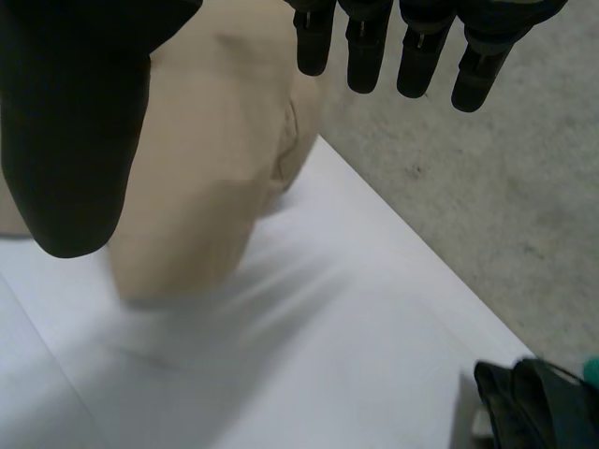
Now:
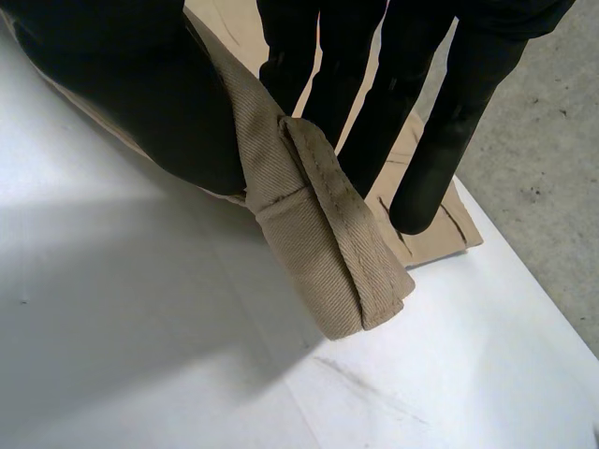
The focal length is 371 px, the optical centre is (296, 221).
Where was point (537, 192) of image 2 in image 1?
[418, 169]
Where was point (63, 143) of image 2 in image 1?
out of view
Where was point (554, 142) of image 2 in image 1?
[423, 122]
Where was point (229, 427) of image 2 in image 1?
out of view
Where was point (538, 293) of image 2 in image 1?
[431, 261]
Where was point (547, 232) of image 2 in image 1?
[432, 204]
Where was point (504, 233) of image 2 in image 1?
[399, 211]
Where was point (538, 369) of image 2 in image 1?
[405, 329]
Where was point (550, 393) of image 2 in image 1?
[415, 347]
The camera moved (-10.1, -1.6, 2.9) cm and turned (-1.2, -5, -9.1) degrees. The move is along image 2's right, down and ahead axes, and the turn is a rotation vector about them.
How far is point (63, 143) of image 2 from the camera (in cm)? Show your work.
Match in image 1: out of view, so can't triangulate
Depth by eye ≈ 16.2 cm
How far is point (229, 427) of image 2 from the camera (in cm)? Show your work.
Match in image 1: out of view, so can't triangulate
Depth by eye ≈ 13.4 cm
